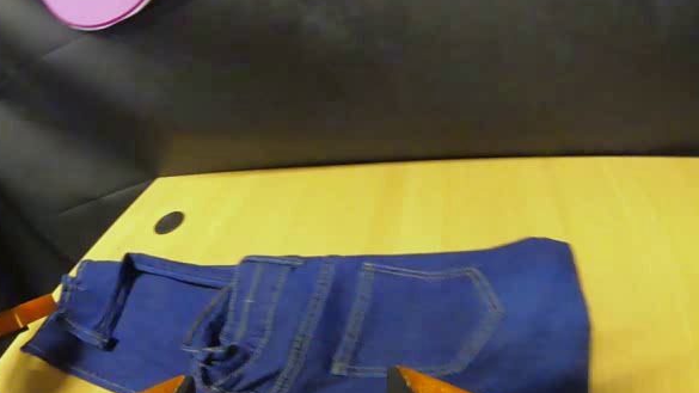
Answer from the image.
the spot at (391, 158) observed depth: 578 millimeters
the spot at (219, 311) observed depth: 352 millimeters
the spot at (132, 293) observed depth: 428 millimeters
